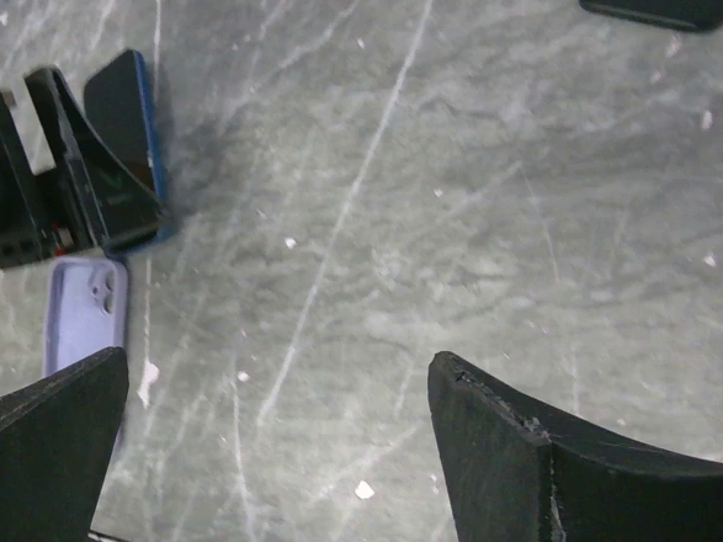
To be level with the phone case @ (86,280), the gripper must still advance 19.9 cm.
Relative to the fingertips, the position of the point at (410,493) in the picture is lower.
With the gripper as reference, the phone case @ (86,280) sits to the left.
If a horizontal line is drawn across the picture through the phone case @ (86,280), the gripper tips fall below it.
